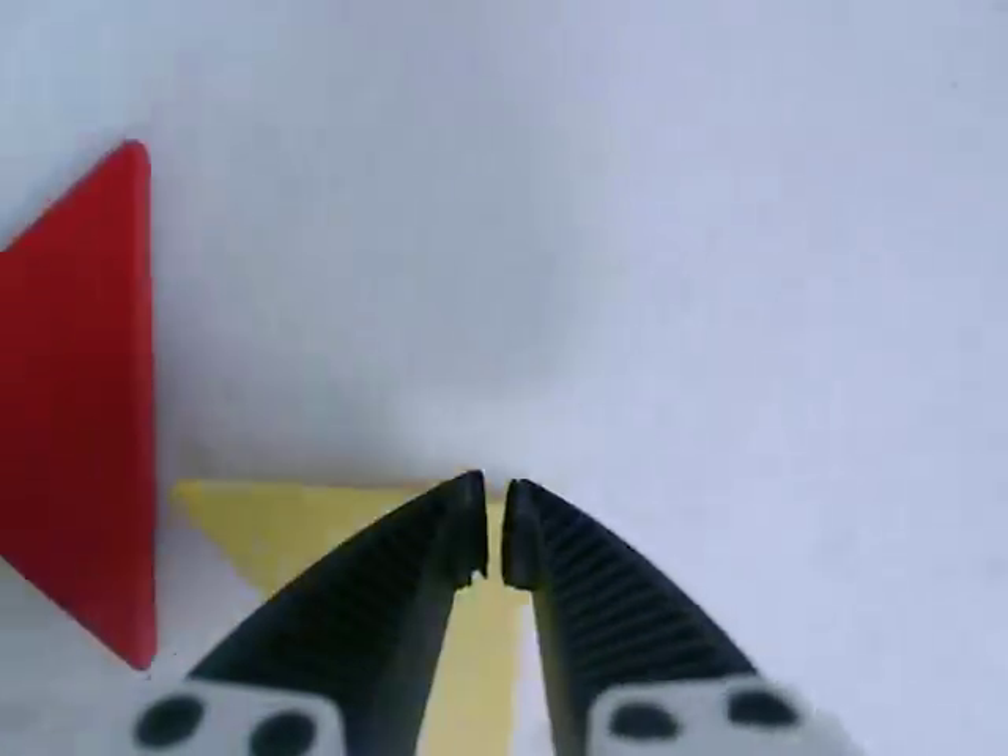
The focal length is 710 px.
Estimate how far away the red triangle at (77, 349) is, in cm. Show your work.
True size ≈ 7.7 cm
Edge pixels: (77, 185), (77, 619)
Size in the image = 619 - 185 = 434 px
Depth = focal length * true size / size in the image = 710 * 7.7 / 434 = 12.6 cm
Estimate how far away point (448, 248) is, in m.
0.14
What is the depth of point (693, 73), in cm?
14.8
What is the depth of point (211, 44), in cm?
12.7
